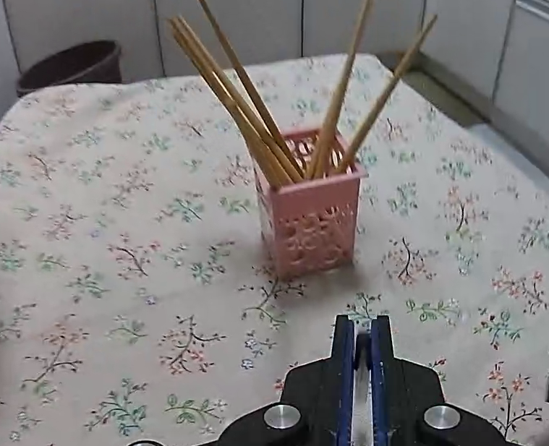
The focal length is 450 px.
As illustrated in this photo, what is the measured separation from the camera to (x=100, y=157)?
1.670 ft

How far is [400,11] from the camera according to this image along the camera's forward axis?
118.5 cm

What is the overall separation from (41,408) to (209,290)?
0.173 meters

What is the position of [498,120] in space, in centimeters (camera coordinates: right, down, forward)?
(57.1, -27.2, 103.0)

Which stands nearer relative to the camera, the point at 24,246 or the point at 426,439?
the point at 426,439

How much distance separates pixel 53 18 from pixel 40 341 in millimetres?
914

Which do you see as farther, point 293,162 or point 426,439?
point 293,162

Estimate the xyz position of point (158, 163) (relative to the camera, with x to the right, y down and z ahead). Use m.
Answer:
(-0.134, -0.067, 0.495)

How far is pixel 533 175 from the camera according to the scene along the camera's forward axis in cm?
92.2

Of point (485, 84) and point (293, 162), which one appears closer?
point (293, 162)

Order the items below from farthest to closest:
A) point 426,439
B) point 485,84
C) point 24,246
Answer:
point 485,84 > point 24,246 > point 426,439

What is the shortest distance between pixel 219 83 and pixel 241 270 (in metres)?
0.155

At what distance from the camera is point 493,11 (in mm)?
915

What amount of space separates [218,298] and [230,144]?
218mm

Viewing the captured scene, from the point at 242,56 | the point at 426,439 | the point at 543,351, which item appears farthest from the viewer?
the point at 242,56

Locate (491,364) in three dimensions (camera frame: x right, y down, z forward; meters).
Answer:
(0.155, 0.106, 0.286)

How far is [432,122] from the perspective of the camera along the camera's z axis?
53.1cm

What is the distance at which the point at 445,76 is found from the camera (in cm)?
120.9

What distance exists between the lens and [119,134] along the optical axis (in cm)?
54.5

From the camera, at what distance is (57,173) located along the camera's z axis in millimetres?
490

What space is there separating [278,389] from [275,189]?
13.7cm

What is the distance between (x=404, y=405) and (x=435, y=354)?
0.802 ft

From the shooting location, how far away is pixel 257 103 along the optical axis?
0.319 m
